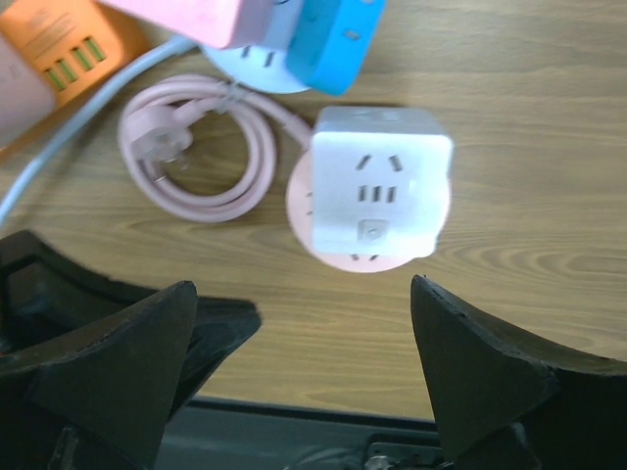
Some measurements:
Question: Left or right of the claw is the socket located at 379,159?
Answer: Right.

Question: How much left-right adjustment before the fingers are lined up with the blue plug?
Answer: Right 1.4 centimeters.

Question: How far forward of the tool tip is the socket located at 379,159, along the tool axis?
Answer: 5.1 centimeters.

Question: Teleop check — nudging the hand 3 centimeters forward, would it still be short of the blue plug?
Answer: Yes.

